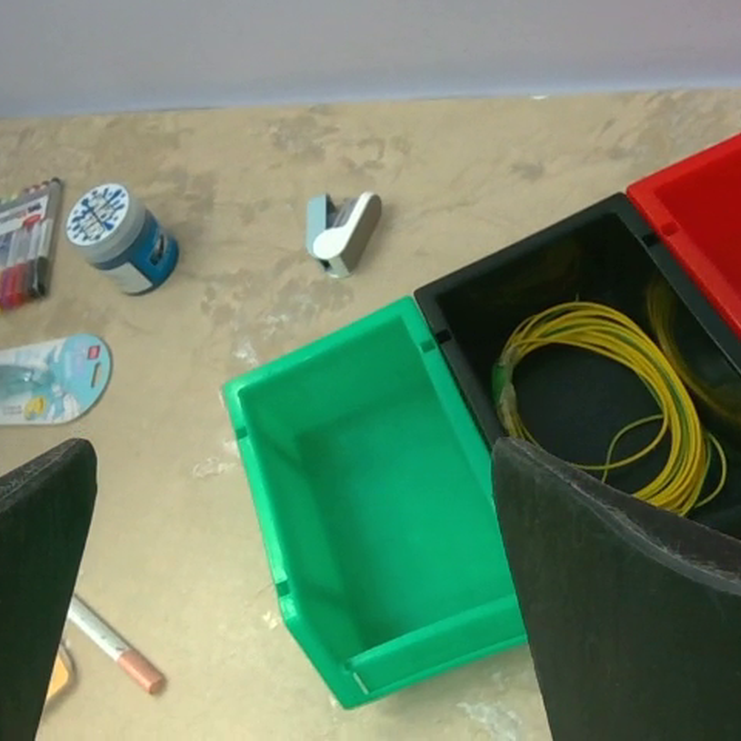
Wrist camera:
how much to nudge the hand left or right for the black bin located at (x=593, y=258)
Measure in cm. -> 16.6 centimeters to the right
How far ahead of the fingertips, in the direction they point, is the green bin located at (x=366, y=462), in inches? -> Approximately 5.6 inches
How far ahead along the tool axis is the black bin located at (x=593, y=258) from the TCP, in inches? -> Approximately 8.0 inches
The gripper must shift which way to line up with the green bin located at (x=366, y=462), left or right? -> Right
